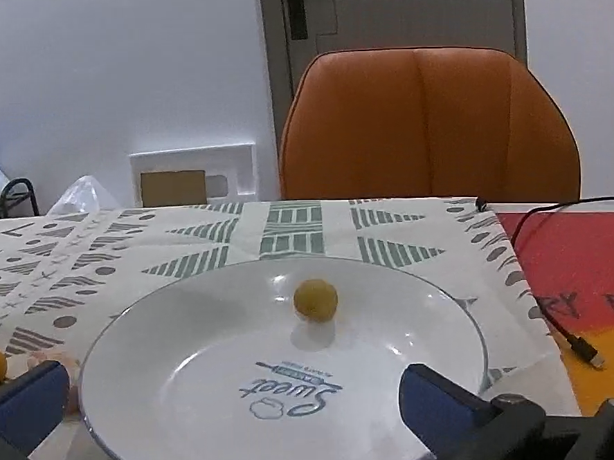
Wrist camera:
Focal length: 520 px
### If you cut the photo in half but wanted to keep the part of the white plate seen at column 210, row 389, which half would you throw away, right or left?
right

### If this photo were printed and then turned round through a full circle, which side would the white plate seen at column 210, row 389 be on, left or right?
left

